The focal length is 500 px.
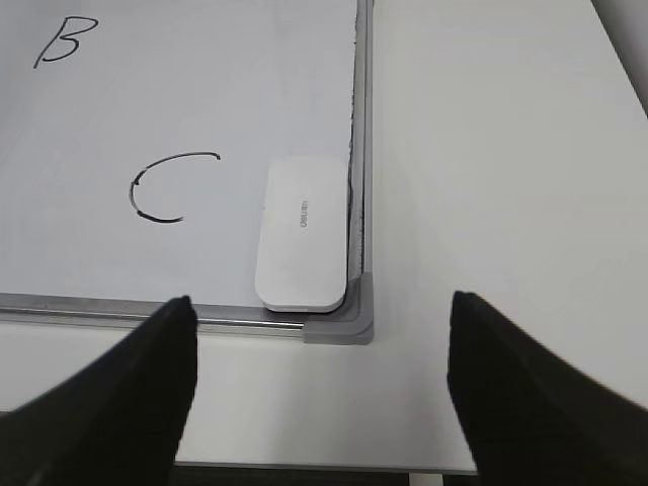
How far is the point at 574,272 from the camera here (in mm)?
368

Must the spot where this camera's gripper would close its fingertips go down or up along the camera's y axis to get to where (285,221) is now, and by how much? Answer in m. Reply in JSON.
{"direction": "up", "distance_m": 0.028}

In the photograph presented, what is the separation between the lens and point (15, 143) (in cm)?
43.9

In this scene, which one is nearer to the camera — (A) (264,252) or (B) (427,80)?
(A) (264,252)

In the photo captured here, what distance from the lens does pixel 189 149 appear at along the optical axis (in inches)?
17.06

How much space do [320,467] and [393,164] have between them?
0.244m

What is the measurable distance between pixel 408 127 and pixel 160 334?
1.274 ft

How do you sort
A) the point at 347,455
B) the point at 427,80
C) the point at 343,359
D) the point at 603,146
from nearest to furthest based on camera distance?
the point at 347,455
the point at 343,359
the point at 603,146
the point at 427,80

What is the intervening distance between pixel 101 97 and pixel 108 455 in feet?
1.520

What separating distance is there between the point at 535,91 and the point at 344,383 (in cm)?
33.4

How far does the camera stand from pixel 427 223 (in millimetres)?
394

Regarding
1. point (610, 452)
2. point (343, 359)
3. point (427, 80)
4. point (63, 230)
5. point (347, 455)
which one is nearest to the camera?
point (610, 452)

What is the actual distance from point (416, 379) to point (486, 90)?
292 millimetres

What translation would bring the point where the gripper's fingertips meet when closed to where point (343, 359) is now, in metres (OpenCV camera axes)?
(0.013, 0.065, 0.212)

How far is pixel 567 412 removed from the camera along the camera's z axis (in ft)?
0.238

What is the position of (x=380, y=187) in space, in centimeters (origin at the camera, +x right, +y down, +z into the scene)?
(4.5, -3.1, 41.4)

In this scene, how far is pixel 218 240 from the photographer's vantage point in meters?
0.380

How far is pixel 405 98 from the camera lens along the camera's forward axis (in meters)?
0.474

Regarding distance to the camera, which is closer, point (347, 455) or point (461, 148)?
point (347, 455)

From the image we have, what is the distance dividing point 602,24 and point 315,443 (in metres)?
0.518

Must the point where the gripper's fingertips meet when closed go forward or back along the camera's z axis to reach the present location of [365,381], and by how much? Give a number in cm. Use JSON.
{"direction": "forward", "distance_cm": 20.4}

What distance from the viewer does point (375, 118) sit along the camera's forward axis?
45.9cm

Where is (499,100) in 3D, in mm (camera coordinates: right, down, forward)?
(163, -117, 471)

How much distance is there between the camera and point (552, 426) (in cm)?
7.3

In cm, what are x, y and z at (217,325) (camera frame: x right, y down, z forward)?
(-7.5, 6.9, 34.0)

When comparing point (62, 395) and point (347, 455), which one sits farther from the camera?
point (347, 455)

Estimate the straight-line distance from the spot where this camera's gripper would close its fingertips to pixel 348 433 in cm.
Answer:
21.4
